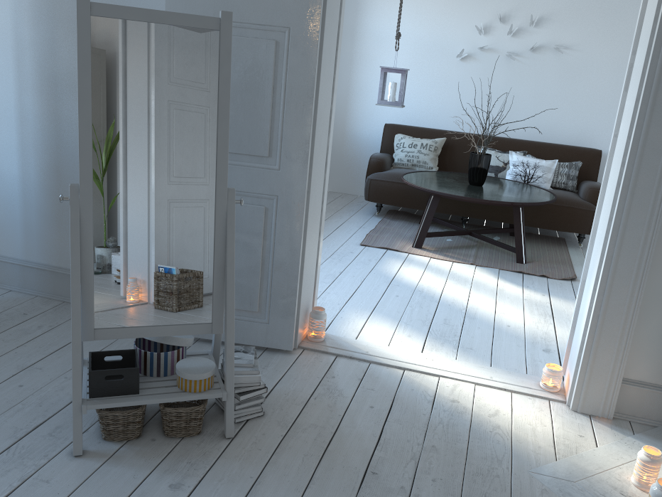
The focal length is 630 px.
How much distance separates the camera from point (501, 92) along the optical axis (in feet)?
20.7

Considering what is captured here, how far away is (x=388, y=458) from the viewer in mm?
2304

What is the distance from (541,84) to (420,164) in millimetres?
1439

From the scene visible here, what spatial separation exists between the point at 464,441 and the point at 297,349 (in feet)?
3.24

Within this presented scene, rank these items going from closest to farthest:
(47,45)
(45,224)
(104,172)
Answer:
(104,172), (47,45), (45,224)

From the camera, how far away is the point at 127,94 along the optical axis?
6.85 ft

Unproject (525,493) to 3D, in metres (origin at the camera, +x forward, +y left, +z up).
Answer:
(2.17, -0.68, -0.85)

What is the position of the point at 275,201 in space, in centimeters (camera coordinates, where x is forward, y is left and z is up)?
(285, 25, 21)

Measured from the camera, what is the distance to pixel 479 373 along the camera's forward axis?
3007mm

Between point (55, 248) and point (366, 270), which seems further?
point (366, 270)

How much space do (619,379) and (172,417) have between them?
185 cm

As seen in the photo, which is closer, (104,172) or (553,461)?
(104,172)

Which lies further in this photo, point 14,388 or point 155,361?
point 14,388

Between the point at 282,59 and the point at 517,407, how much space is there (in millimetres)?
1820

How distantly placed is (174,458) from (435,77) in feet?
17.0

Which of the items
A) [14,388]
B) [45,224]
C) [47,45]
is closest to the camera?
[14,388]

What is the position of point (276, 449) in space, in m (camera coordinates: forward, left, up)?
(2.31, 0.20, -0.74)

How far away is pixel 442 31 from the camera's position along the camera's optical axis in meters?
6.32

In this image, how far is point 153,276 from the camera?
2238 mm

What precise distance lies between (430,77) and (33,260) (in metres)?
4.41

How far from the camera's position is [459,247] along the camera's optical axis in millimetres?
5266

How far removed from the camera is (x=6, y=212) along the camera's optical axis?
3.41 meters

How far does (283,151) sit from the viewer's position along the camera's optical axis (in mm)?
2782
